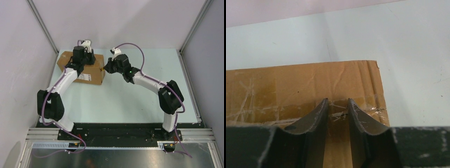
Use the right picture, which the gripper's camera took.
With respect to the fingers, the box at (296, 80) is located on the left.
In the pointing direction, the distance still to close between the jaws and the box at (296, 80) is 27 mm.
